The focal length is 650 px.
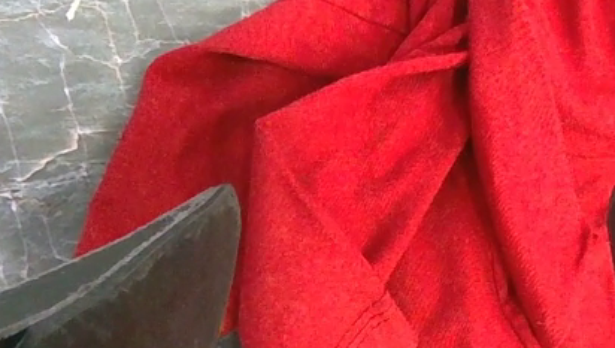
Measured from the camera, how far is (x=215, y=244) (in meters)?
0.14

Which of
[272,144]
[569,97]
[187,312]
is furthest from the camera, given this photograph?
[569,97]

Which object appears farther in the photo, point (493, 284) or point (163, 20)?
point (493, 284)

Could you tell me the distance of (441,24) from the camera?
8.65 inches

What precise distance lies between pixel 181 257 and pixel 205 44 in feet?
0.32

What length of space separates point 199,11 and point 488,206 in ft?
0.38

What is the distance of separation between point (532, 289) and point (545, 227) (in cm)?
2.2

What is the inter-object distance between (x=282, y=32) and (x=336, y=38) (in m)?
0.02

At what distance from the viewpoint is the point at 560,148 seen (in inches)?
8.40

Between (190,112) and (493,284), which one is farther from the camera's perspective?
(493,284)

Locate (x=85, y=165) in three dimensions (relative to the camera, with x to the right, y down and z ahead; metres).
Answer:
(-0.061, -0.003, 0.196)

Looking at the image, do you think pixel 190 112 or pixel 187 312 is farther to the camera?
pixel 190 112

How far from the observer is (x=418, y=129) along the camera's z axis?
21.3cm

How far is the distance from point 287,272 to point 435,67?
80 millimetres

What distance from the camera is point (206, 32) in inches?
8.35

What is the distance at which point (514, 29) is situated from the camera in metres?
0.20

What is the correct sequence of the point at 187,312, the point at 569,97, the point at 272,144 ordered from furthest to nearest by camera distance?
the point at 569,97 > the point at 272,144 > the point at 187,312

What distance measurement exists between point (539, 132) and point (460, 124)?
2.8cm

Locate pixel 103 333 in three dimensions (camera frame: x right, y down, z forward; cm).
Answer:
(-2.7, 2.1, 9.5)

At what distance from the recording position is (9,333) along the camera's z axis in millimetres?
79

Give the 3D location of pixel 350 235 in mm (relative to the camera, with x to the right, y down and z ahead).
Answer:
(14, 19, 206)

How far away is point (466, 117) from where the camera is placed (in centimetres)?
21.4

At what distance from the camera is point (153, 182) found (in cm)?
19.7
